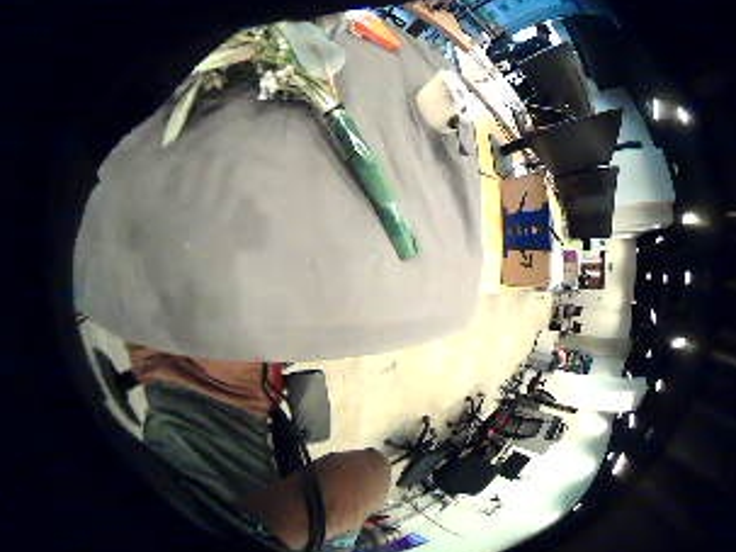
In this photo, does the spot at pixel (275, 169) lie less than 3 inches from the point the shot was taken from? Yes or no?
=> no
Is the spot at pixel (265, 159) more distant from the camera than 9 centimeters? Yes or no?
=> yes
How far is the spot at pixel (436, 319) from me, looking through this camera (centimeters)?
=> 32.7 centimeters
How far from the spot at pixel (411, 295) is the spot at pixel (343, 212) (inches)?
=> 6.4 inches
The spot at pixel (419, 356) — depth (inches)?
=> 57.1 inches
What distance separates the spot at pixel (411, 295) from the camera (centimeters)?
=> 29.3 centimeters
